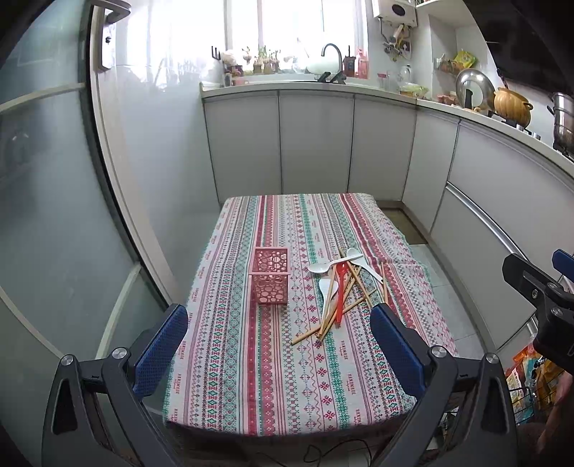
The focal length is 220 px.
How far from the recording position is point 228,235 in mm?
681

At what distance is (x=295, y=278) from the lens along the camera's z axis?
0.528 m

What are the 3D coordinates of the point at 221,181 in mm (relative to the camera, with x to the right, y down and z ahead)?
(-361, -372, 1276)

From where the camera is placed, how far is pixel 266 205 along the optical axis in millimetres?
821

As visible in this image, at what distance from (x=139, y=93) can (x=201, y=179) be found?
61.4cm

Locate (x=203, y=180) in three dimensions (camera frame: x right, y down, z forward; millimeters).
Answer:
(-407, -326, 1084)

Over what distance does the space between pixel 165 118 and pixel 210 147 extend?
19.85 inches

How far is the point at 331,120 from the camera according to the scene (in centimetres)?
104.1

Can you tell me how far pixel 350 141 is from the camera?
111.4cm

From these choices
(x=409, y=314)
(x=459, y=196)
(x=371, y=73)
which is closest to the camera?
(x=409, y=314)

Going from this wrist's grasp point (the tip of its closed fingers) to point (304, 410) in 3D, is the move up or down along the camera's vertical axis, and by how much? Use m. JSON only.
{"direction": "down", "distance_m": 0.242}

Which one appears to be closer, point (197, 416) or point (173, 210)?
point (197, 416)

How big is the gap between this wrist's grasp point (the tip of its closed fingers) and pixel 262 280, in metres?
0.294

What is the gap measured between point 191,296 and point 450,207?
1.137 metres

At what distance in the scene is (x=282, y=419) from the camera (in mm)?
276

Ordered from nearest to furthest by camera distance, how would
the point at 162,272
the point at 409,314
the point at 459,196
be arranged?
the point at 409,314, the point at 162,272, the point at 459,196

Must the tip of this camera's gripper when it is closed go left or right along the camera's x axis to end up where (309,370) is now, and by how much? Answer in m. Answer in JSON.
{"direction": "right", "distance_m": 0.053}

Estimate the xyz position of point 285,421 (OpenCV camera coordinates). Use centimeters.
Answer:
(0.8, 29.1, 27.2)

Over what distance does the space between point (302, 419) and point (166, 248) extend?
0.689 meters

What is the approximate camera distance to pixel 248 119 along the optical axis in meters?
1.043

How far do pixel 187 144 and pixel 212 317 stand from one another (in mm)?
786

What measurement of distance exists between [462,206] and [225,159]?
127.2cm

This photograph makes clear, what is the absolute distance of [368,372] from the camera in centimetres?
33.4

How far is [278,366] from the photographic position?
0.358m

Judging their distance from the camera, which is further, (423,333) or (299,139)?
(299,139)

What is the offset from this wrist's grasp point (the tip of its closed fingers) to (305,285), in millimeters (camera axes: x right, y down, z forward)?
(58, 66, 379)
